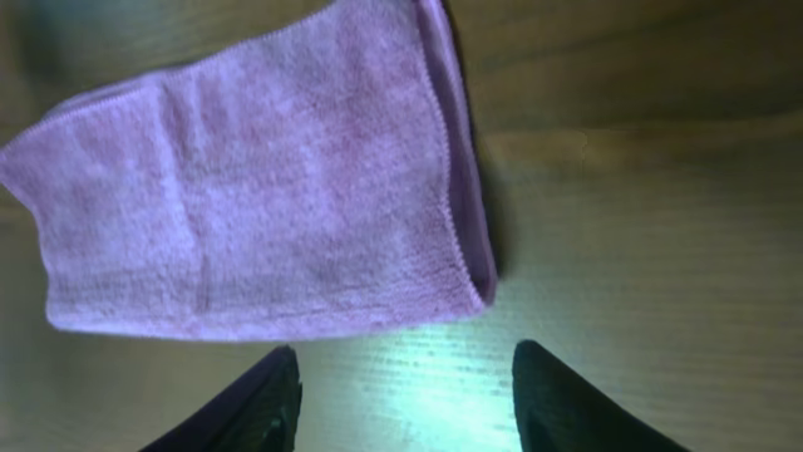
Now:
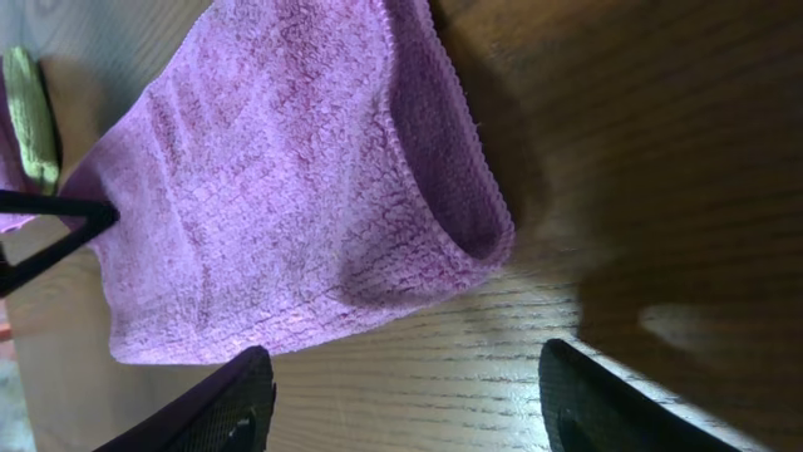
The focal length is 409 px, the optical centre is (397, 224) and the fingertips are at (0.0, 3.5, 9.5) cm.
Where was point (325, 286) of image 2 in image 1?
[367, 302]
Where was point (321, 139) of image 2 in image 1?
[360, 185]
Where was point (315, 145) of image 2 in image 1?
[353, 188]
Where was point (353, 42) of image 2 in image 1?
[407, 128]
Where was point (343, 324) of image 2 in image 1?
[370, 329]
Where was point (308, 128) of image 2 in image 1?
[350, 174]
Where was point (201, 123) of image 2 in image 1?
[224, 131]
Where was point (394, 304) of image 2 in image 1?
[421, 321]
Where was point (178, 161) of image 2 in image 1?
[190, 157]
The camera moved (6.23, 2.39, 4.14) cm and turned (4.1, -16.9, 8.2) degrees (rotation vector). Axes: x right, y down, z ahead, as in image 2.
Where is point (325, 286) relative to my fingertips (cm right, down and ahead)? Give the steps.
Match in image 1: (367, 302)
Lens distortion: small
Corrected for the turn = (367, 302) rotated by (-4.1, 16.9, -8.2) degrees = (504, 330)
Disparity in x = 504 - 325 = 179 px
Pixels from centre = 504 - 397 = 107 px
Depth = (focal length * move right - pixels from centre * move ahead) / disparity = (409 * 6.23 - 107 * 4.14) / 179 = (2548.07 - 442.98) / 179 = 2105.09 / 179 = 11.8 cm
Right of the camera = (x - centre x) * depth / focal length = (325 - 397) * 11.8 / 409 = -2.1 cm
Down from the camera = (y - centre y) * depth / focal length = (286 - 224) * 11.8 / 409 = 1.8 cm
Offset = (right, down, depth) - fingertips = (-2.1, 1.8, 11.8) - (0.0, 3.5, 9.5) = (-2.1, -1.7, 2.3) cm
Would closing now pinch that exact spot? no
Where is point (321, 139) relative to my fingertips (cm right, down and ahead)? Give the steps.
Match in image 1: (360, 185)
Lens distortion: small
Corrected for the turn = (360, 185) rotated by (-4.1, 16.9, -8.2) degrees = (478, 211)
Disparity in x = 478 - 321 = 157 px
Pixels from centre = 478 - 397 = 81 px
Depth = (focal length * move right - pixels from centre * move ahead) / disparity = (409 * 6.23 - 81 * 4.14) / 157 = (2548.07 - 335.34) / 157 = 2212.73 / 157 = 14.1 cm
Right of the camera = (x - centre x) * depth / focal length = (321 - 397) * 14.1 / 409 = -2.6 cm
Down from the camera = (y - centre y) * depth / focal length = (139 - 224) * 14.1 / 409 = -2.9 cm
Offset = (right, down, depth) - fingertips = (-2.6, -2.9, 14.1) - (0.0, 3.5, 9.5) = (-2.6, -6.4, 4.6) cm
Would closing now pinch that exact spot? no
